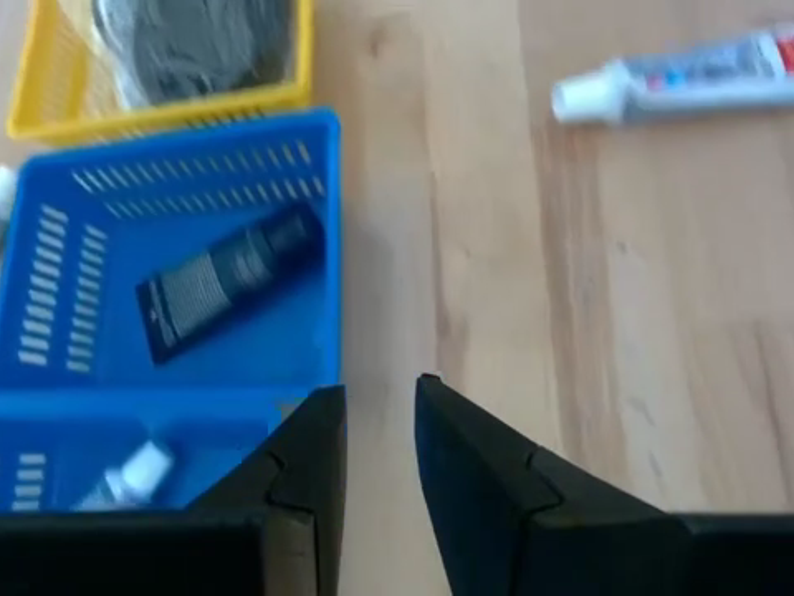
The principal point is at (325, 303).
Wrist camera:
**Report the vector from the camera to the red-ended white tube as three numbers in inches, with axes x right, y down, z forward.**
(5.9, -3.7, 8.5)

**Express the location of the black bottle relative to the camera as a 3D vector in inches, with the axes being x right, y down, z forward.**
(-1.6, -0.3, 9.5)

